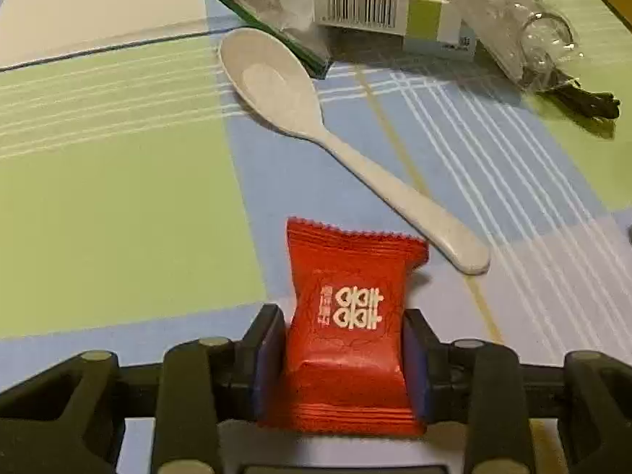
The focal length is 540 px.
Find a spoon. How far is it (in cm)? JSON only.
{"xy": [261, 67], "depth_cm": 24.5}
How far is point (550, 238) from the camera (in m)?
0.20
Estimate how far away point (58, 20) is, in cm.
28.7
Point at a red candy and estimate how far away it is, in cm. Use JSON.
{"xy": [342, 384], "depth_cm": 13.3}
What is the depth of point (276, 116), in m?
0.23
